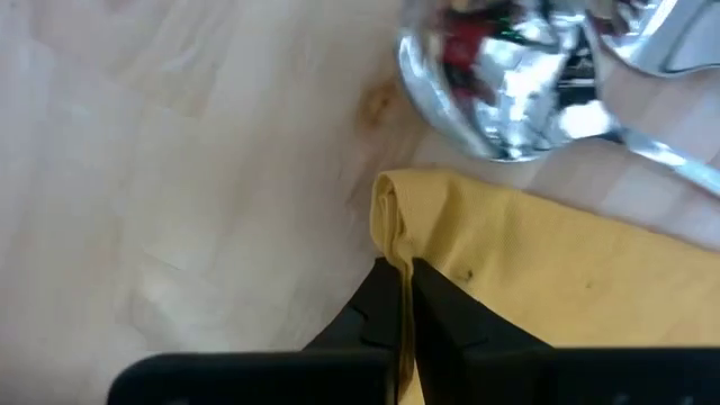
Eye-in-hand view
Q: Which is nearer in depth, the spoon at (x=494, y=83) or the napkin at (x=563, y=294)? Return JSON.
A: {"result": "spoon"}
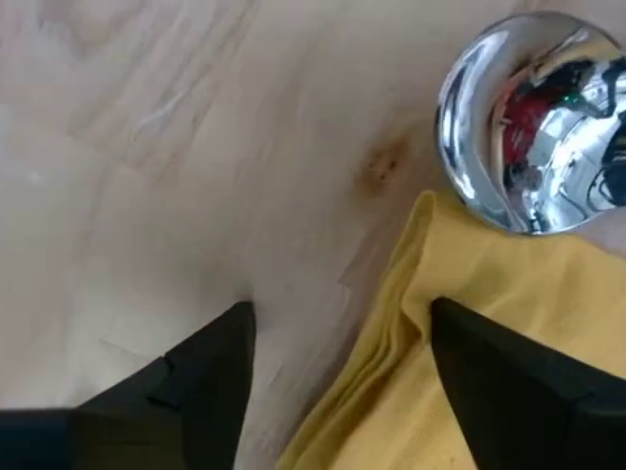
Q: Which is nearer in depth, the spot at (x=408, y=406) or the spot at (x=423, y=48)? Return JSON.
A: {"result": "spot at (x=423, y=48)"}
